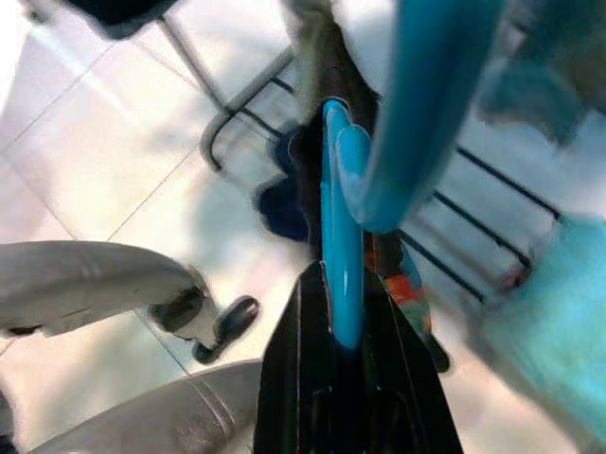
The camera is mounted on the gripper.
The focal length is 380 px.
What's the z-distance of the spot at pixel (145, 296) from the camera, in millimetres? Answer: Around 495 millimetres.
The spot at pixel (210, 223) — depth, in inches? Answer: Around 35.6 inches.
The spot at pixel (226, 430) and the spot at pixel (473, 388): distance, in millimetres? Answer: Around 555 millimetres.
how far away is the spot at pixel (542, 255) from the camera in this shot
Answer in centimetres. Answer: Around 61.4 centimetres.
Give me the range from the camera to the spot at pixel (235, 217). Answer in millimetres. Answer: Around 900 millimetres.
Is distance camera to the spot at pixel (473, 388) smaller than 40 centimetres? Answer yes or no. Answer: No.
